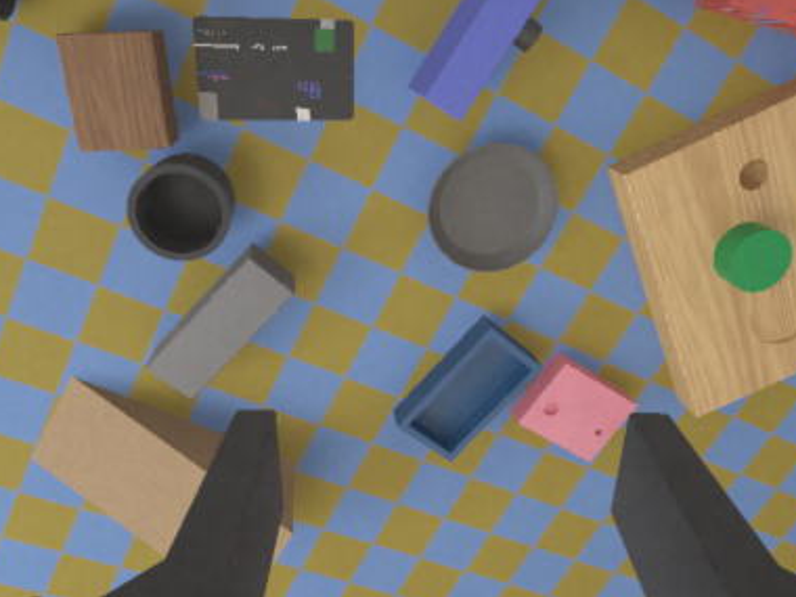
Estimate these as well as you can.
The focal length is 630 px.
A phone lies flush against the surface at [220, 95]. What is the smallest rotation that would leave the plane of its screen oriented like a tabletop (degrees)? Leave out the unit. 0
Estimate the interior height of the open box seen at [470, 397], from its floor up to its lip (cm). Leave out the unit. 1.4
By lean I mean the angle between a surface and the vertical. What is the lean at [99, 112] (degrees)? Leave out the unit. 90
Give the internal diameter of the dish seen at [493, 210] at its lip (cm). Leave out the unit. 7.9
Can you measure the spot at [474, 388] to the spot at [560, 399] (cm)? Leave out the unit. 5.9
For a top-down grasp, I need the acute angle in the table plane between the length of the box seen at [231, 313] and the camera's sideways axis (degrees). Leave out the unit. 45
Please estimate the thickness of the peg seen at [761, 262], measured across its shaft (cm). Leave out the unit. 4.1
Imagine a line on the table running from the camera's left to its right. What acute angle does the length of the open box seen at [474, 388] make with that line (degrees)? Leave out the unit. 49
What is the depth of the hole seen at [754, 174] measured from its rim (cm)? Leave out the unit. 1.7
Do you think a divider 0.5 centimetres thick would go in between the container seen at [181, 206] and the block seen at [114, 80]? yes
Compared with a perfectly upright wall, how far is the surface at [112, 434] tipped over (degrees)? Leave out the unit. 66
